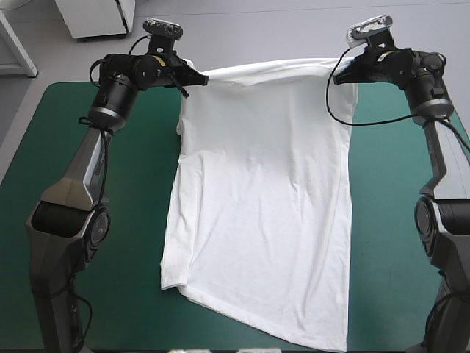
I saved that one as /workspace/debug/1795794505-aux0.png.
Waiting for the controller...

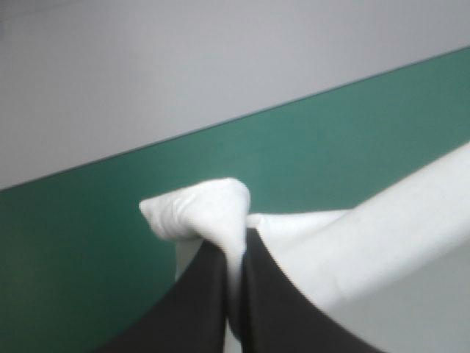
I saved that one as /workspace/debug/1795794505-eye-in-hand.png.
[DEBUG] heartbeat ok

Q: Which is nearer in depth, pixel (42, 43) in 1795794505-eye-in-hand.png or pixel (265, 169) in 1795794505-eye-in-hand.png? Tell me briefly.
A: Pixel (265, 169) in 1795794505-eye-in-hand.png is nearer.
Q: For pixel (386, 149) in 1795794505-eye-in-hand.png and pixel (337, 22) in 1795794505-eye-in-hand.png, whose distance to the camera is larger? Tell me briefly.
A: It would be pixel (337, 22) in 1795794505-eye-in-hand.png.
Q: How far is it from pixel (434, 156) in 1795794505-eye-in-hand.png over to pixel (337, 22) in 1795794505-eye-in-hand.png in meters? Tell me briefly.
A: It comes to 0.238 m.
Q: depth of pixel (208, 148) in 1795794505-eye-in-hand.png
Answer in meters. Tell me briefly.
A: Pixel (208, 148) in 1795794505-eye-in-hand.png sits about 0.408 m away.
